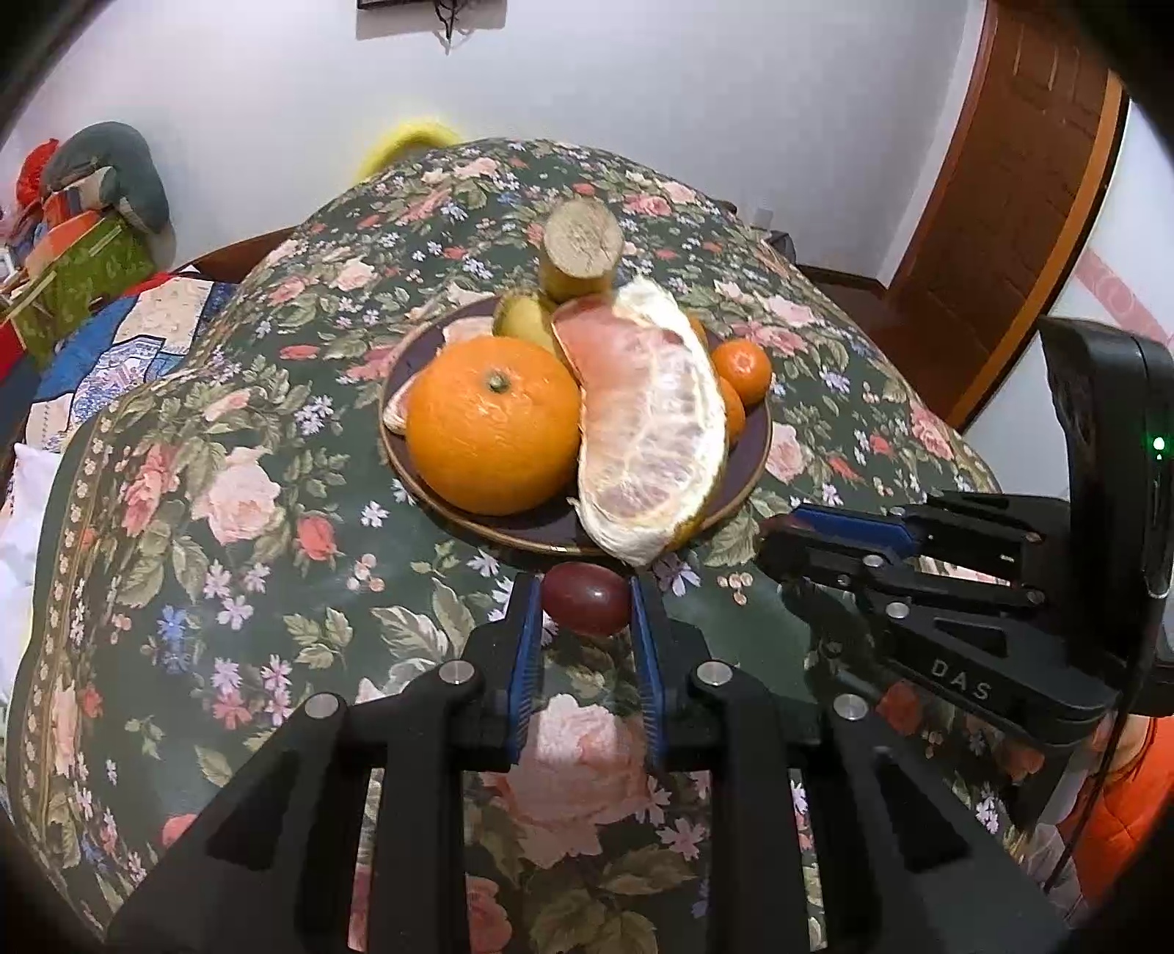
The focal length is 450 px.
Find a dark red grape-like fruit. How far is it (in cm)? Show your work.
Pixel: (585, 597)
Opposite edges: (577, 633), (594, 564)
Size in the image = √((594 − 577)² + (633 − 564)²) = 71 px
Real size ≈ 1.9 cm
Depth = focal length × real size ÷ size in the image = 450 × 1.9 ÷ 71 = 12.0 cm
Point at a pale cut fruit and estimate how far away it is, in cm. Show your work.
Pixel: (654, 409)
Opposite edges: (581, 429), (724, 412)
Size in the image = √((724 − 581)² + (429 − 412)²) = 144 px
Real size ≈ 4.9 cm
Depth = focal length × real size ÷ size in the image = 450 × 4.9 ÷ 144 = 15.3 cm
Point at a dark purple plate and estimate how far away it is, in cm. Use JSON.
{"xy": [548, 528], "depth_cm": 16.5}
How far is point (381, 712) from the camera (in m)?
0.066
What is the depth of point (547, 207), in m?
0.414
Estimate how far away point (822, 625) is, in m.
0.161
